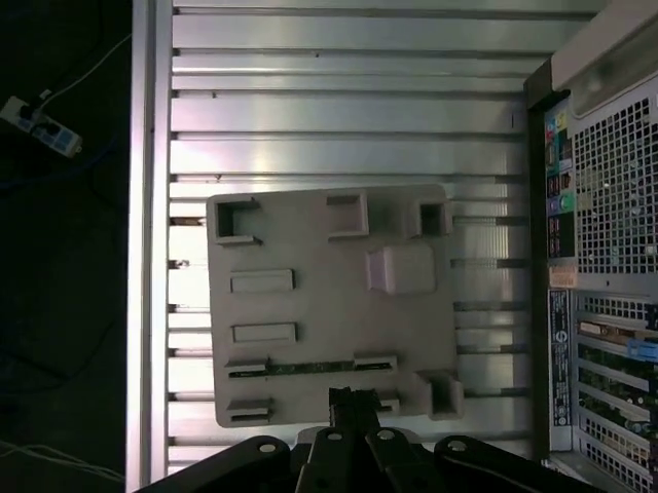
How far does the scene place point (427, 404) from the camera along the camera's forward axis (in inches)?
12.83

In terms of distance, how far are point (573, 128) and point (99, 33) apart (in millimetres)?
1381

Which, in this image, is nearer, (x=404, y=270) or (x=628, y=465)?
(x=404, y=270)

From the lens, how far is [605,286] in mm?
286

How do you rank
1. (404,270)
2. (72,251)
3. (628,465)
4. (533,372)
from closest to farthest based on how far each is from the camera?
1. (404,270)
2. (628,465)
3. (533,372)
4. (72,251)

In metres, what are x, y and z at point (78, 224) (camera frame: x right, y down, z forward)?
(-0.732, -0.079, 1.179)

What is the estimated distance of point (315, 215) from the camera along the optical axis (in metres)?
0.36

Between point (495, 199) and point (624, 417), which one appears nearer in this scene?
point (624, 417)

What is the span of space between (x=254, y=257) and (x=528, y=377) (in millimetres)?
275

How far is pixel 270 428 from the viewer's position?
0.36m

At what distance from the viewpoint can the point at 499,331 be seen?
374 mm

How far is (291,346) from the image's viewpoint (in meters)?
0.36

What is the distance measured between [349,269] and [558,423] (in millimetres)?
228

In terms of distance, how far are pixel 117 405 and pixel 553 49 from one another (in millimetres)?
1300

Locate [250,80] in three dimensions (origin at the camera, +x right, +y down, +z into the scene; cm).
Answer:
(-7.3, -15.9, 37.7)

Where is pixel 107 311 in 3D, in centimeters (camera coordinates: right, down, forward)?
(-64.2, 17.4, 116.9)

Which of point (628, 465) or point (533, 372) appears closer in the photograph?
point (628, 465)

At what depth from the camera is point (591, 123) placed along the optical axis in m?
0.30

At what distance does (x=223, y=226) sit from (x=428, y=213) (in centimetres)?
17.4

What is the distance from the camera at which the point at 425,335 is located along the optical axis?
36.6 centimetres

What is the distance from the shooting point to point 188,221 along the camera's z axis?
37.4 cm

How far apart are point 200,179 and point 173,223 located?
0.05 meters

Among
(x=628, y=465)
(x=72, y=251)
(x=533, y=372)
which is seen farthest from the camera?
(x=72, y=251)
